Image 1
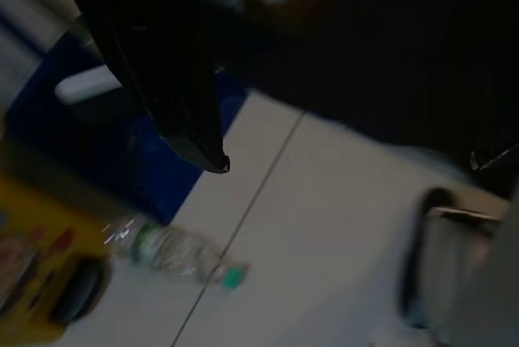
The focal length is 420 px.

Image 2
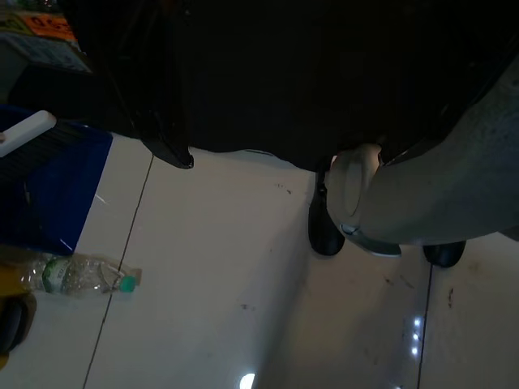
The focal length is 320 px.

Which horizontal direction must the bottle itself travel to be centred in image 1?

Right.

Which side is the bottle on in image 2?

Left.

